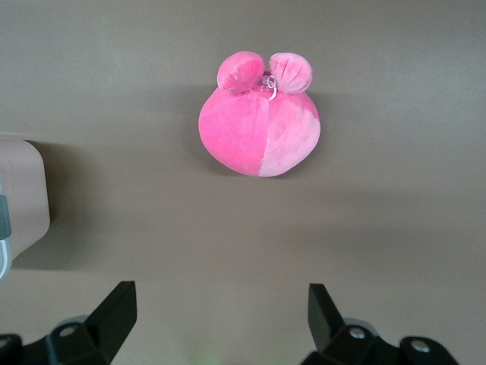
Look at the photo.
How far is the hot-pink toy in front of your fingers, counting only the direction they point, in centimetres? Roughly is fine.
24 centimetres

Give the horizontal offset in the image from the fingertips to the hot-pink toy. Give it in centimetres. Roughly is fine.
3 centimetres to the right

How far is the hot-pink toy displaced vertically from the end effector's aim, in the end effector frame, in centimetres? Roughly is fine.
11 centimetres up

